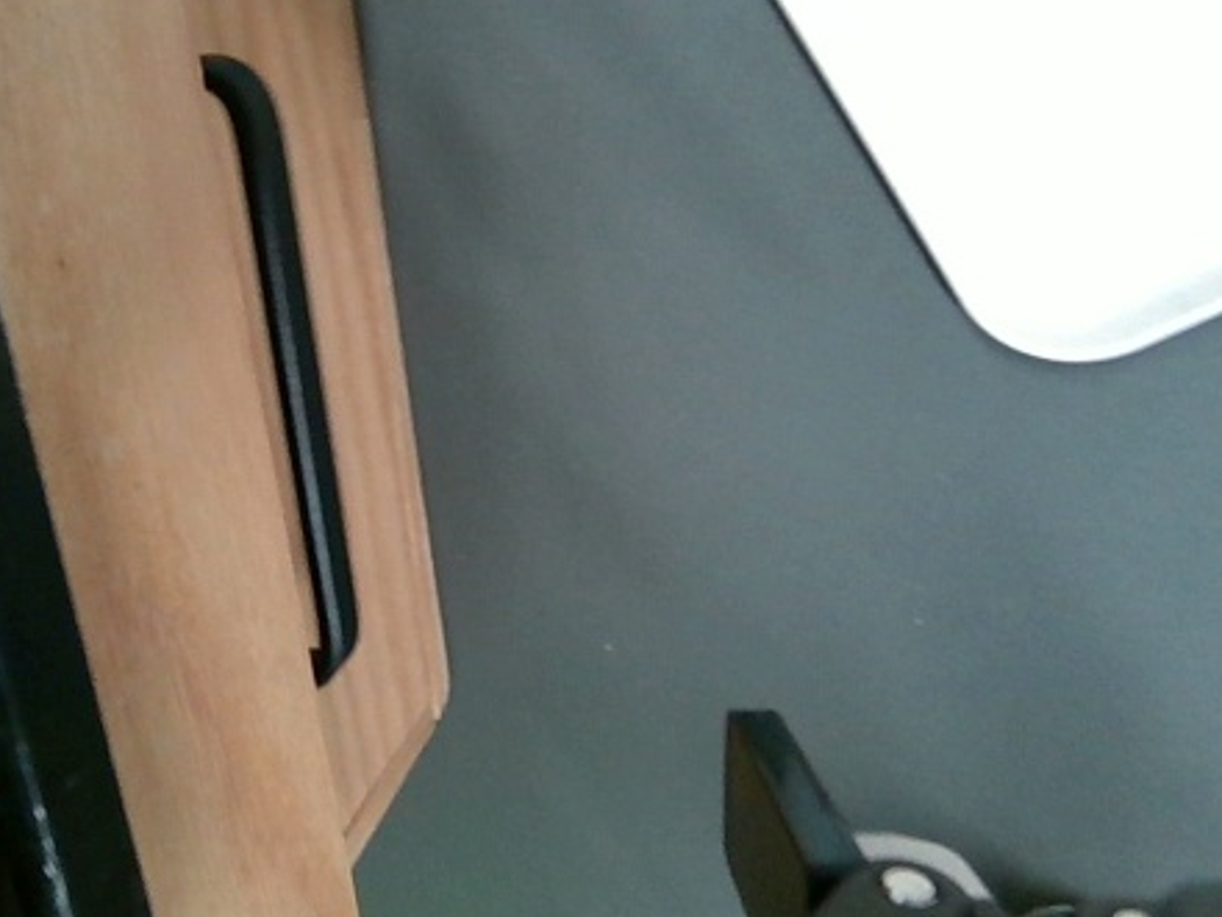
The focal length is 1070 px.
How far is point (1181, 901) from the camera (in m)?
0.090
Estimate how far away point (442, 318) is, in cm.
39.6
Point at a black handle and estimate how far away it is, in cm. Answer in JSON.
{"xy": [234, 79], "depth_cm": 25.1}
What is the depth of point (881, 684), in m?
0.382
